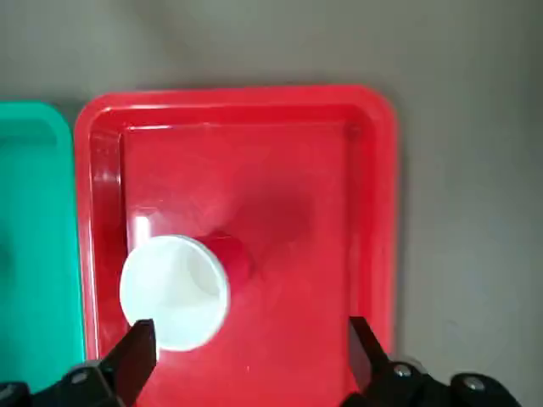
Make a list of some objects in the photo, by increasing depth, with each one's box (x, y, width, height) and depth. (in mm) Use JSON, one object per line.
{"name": "white cup", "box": [120, 235, 110, 116], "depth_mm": 198}
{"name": "red plastic tray", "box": [75, 86, 321, 321], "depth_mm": 291}
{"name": "green plastic tray", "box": [0, 103, 84, 288], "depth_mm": 330}

